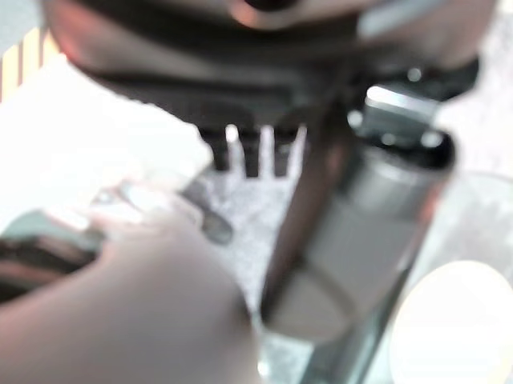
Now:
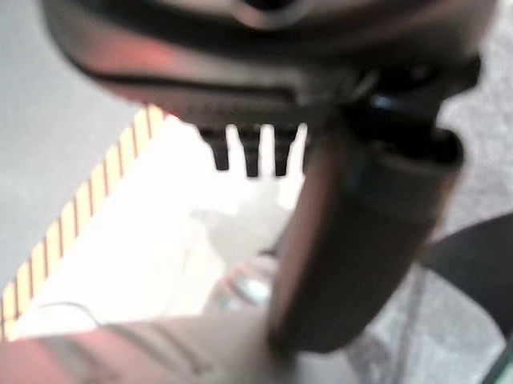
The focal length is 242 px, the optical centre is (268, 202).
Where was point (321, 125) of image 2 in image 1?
on the gripper
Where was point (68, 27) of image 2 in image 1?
on the gripper
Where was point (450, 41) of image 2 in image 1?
on the gripper
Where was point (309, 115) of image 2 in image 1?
on the gripper
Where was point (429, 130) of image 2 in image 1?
on the gripper
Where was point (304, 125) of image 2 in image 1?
on the gripper
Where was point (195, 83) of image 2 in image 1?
on the gripper
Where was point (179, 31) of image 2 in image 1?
on the gripper
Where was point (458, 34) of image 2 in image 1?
on the gripper
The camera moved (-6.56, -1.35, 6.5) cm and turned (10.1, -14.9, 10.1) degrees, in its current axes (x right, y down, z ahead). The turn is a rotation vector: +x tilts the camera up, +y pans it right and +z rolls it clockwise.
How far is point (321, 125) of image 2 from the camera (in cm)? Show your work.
Same point in image 1: it moves with the camera, so can't triangulate
Depth by eye ~ 6.3 cm
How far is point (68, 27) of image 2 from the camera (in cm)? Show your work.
Same point in image 1: it moves with the camera, so can't triangulate
Depth by eye ~ 3.9 cm
